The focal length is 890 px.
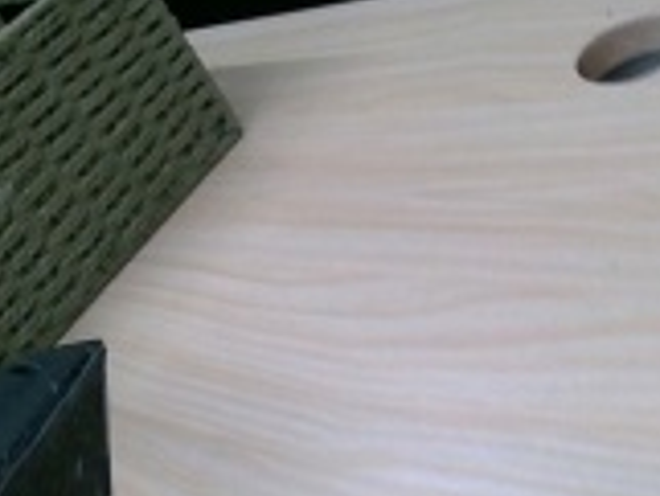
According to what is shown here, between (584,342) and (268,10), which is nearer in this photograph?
(584,342)

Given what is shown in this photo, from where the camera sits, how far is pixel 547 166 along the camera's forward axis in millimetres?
358

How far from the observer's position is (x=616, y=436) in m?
0.25

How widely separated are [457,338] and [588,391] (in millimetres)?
55

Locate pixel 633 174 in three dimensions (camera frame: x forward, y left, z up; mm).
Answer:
(331, -110, 26)

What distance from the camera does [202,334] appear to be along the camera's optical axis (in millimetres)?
378

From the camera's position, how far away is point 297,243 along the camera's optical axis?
39.6 centimetres

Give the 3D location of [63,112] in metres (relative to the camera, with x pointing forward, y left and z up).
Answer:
(0.423, 0.125, 0.063)

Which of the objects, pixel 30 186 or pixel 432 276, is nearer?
pixel 432 276

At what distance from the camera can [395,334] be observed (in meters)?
0.32

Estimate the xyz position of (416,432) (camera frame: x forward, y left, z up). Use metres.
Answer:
(0.283, -0.028, -0.059)

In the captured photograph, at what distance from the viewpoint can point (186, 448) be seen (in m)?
0.33

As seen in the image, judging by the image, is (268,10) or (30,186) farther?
(268,10)

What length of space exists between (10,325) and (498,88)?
0.25m

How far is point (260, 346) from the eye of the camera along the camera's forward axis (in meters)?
0.35

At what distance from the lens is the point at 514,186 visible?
357 millimetres

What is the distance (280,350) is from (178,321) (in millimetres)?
69

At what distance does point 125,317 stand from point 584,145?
0.712ft

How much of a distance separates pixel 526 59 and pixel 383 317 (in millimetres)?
163

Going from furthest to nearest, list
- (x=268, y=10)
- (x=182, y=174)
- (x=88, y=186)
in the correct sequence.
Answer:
(x=268, y=10) → (x=182, y=174) → (x=88, y=186)

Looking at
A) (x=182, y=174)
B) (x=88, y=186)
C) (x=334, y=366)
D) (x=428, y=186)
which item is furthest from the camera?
(x=182, y=174)

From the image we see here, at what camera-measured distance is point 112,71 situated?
1.451 ft

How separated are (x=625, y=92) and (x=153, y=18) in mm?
231
